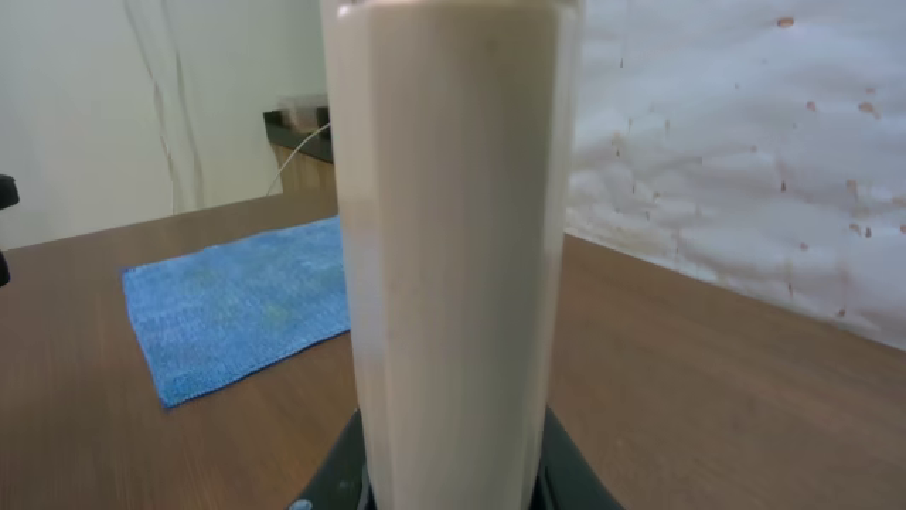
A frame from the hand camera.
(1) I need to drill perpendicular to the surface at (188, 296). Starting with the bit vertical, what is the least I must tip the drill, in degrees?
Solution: 0
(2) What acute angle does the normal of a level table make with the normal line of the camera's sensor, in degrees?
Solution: 65
